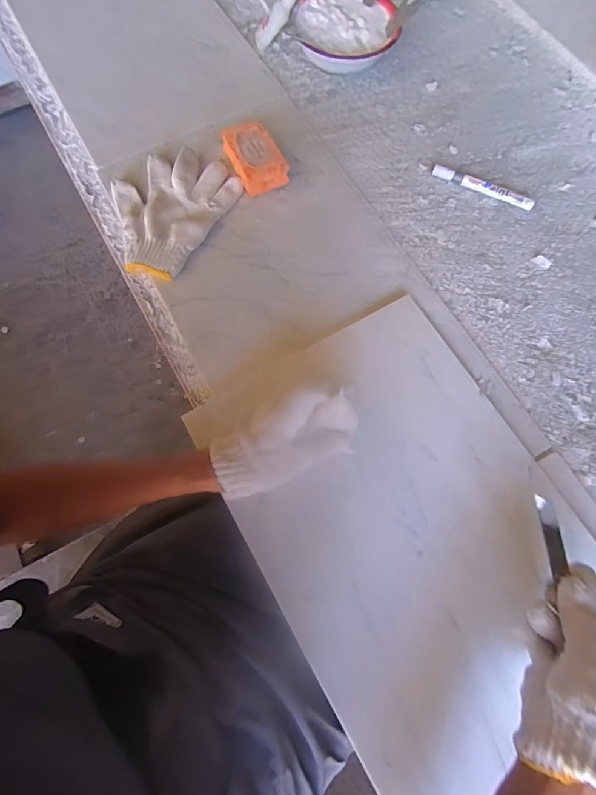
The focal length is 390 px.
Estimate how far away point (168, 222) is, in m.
0.501
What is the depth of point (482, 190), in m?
0.536
